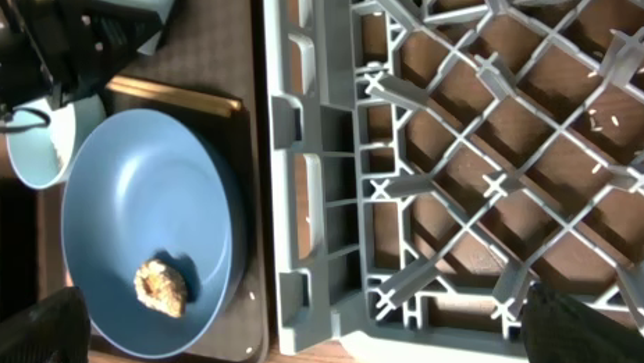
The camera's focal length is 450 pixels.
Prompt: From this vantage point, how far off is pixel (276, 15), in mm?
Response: 238 mm

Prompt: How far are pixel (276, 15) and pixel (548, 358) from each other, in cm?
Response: 20.5 cm

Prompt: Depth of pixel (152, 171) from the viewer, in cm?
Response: 41.6 cm

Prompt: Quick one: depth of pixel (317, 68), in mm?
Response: 270 mm

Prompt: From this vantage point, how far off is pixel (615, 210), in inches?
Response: 10.0 in

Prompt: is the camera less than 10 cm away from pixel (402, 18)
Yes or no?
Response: no

